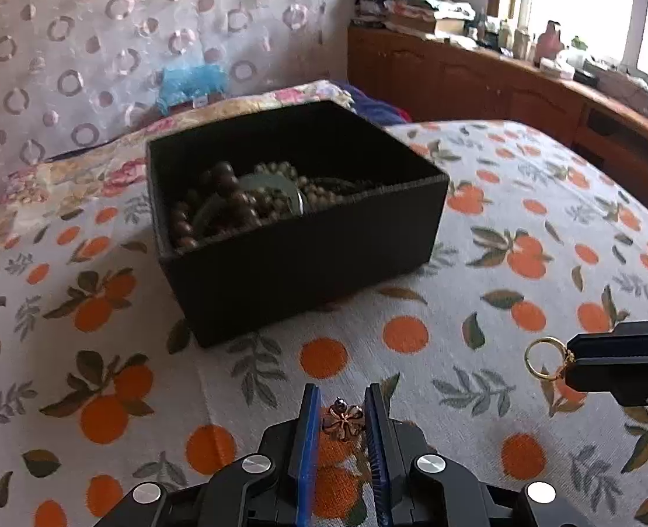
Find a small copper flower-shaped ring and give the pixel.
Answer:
(342, 418)

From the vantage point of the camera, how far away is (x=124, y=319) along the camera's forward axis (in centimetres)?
16.8

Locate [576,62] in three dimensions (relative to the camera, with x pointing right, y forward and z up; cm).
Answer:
(105.9, 109.0, 92.2)

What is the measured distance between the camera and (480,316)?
6.56 inches

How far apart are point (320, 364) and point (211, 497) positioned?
0.298 feet

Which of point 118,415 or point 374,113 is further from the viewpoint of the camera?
point 374,113

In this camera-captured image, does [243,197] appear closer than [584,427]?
No

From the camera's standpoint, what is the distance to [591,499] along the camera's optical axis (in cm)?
9.3

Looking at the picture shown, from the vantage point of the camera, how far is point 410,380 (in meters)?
0.142

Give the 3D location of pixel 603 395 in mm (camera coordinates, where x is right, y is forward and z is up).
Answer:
(138, 128, -61)

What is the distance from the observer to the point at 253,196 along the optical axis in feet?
0.639

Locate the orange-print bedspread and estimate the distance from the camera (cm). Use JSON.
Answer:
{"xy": [461, 318], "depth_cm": 16.6}

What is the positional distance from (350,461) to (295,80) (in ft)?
7.207

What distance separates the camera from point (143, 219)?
0.232m

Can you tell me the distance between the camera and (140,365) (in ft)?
0.485

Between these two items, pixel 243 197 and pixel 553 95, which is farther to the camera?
pixel 553 95

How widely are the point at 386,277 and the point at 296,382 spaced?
71mm

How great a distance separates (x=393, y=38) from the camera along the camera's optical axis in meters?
1.626

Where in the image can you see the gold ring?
(546, 357)

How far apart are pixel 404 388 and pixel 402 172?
4.28 inches

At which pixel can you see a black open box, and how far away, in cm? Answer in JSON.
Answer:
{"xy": [298, 236], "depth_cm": 13.6}
